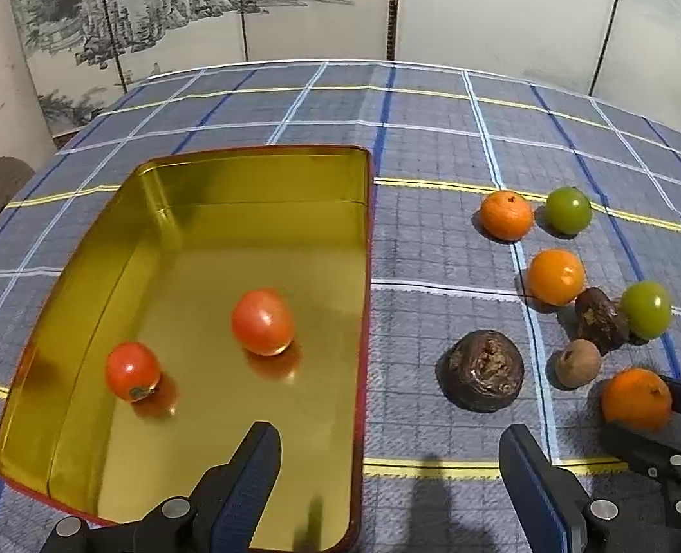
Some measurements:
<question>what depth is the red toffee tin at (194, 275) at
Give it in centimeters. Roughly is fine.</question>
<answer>roughly 25 cm</answer>
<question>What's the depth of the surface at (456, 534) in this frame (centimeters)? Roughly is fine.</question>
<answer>roughly 14 cm</answer>
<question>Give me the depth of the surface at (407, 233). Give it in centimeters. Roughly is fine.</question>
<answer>roughly 27 cm</answer>
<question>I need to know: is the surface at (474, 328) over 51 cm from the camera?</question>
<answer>no</answer>
